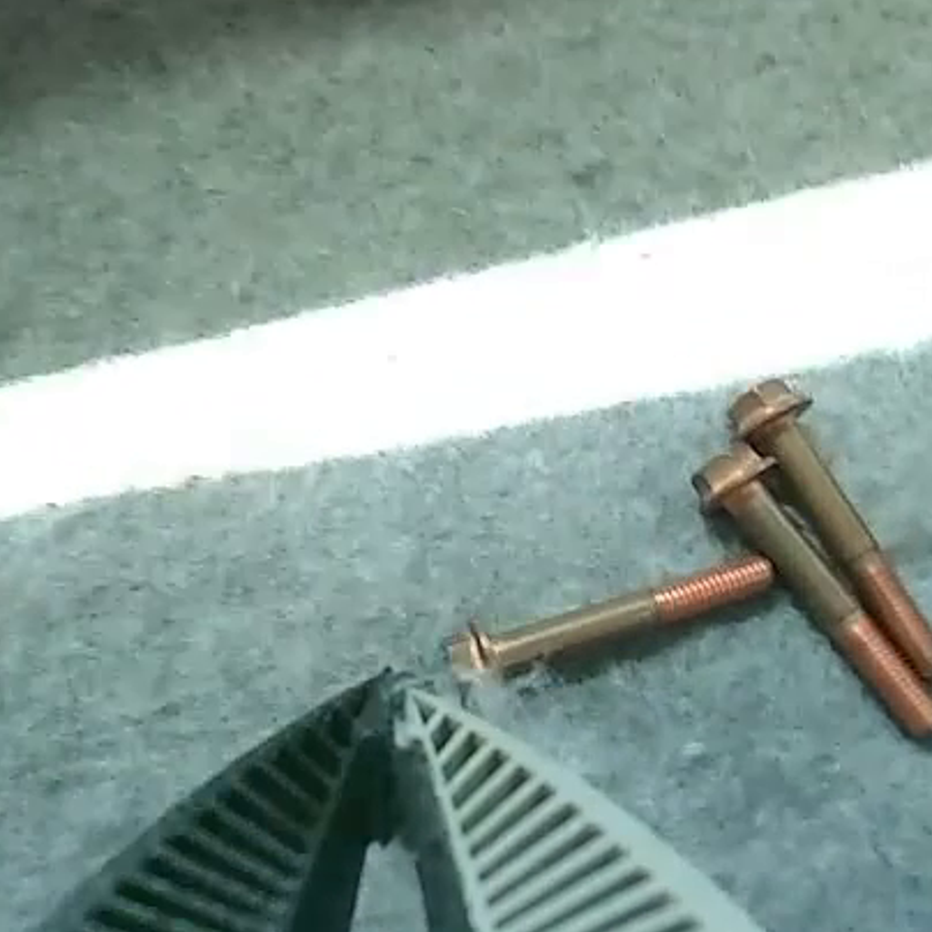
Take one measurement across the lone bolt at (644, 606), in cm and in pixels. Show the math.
Real size: about 7.3 cm
Edge pixels: (453, 659), (773, 571)
Size in the image = sqrt((773 - 453)^2 + (659 - 571)^2) = 332 px
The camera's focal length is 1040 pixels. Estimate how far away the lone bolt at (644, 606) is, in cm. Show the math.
Depth = focal length * real size / size in the image = 1040 * 7.3 / 332 = 22.9 cm
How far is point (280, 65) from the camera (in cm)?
29.9
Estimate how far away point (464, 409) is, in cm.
25.6
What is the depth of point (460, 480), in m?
0.249
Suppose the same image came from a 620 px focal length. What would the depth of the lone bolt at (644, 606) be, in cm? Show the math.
Depth = focal length * real size / size in the image = 620 * 7.3 / 332 = 13.6 cm
